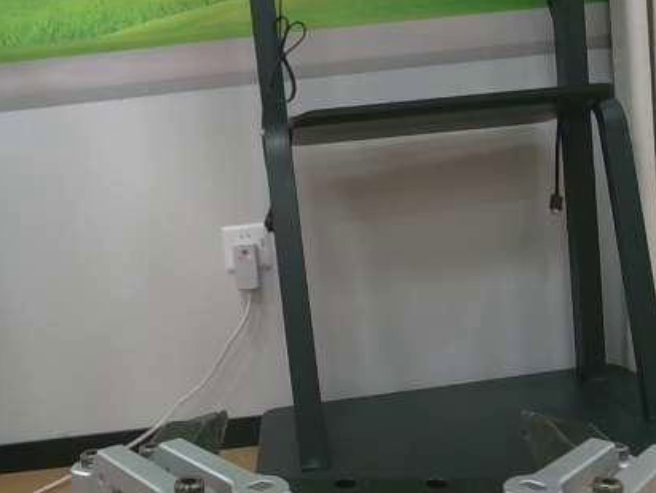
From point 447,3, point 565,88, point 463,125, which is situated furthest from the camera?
point 447,3

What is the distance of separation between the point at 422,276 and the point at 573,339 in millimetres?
337

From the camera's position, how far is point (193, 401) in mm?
1226

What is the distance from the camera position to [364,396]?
1.241m

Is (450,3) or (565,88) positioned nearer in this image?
(565,88)

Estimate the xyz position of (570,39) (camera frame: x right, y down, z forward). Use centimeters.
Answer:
(41.8, -35.6, 108.1)

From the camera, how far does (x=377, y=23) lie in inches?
46.75

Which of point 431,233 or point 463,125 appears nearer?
point 463,125

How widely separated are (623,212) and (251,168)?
65.4cm

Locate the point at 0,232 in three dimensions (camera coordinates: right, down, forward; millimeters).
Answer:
(-618, -26, 1198)

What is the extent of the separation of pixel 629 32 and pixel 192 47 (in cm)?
77.2

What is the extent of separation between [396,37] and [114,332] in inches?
30.70

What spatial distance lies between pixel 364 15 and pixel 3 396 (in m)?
1.010

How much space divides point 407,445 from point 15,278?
80.4cm

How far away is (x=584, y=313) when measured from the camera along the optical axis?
1.116 metres

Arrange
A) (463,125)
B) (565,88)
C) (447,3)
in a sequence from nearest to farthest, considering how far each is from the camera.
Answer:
1. (565,88)
2. (463,125)
3. (447,3)

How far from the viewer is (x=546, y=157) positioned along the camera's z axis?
3.980ft

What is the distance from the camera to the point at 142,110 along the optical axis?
1.188m

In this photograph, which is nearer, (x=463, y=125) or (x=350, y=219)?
(x=463, y=125)

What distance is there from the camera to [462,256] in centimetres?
122.1

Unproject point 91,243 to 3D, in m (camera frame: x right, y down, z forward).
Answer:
(-0.449, -0.005, 1.204)

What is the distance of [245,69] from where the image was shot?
3.892 feet

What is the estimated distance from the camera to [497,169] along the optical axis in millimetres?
1211
